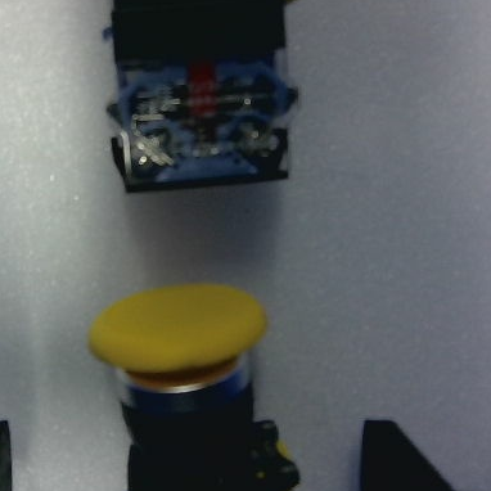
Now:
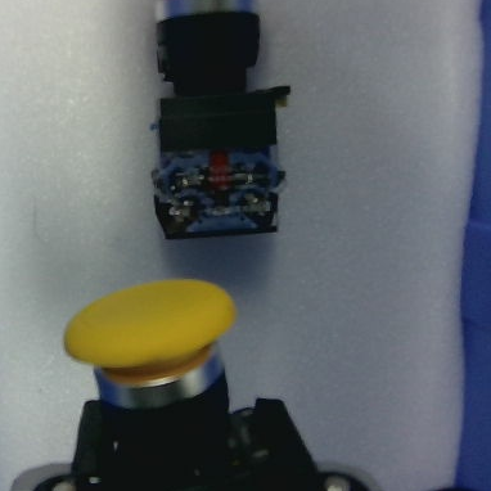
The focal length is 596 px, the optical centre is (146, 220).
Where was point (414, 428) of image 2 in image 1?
[473, 450]
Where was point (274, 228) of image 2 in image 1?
[283, 173]
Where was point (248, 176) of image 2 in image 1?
[244, 98]
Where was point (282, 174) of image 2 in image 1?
[293, 93]
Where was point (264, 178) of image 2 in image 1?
[267, 98]
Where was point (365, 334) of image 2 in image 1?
[407, 326]
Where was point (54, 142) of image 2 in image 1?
out of view
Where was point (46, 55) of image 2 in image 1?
out of view
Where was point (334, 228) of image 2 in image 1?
[363, 181]
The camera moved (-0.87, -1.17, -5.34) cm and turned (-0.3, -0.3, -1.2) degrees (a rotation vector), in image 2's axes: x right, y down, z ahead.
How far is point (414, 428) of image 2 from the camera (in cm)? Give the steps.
Match in image 1: (473, 450)
Lens distortion: small
Without the rotation = (473, 450) rotated by (0.3, 0.3, 1.2) degrees = (472, 454)
Parallax in x = 472 − 414 = 58 px
Pixels from centre = 472 − 146 = 326 px
Depth = (focal length × move right − pixels from centre × move ahead) / parallax = (596 × (-0.87) − 326 × (-5.34)) / 58 = (-518.52 − (-1740.84)) / 58 = 1222.32 / 58 = 21.1 cm
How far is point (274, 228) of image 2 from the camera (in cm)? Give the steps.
Match in image 1: (283, 173)
Lens distortion: small
Without the rotation = (283, 173) rotated by (0.3, 0.3, 1.2) degrees = (287, 173)
Parallax in y = 173 − 228 = -55 px
Pixels from centre = 173 − 220 = -47 px
Depth = (focal length × move down − pixels from centre × move ahead) / parallax = (596 × (-1.17) − (-47) × (-5.34)) / (-55) = (-697.32 − 250.98) / (-55) = -948.3 / (-55) = 17.2 cm
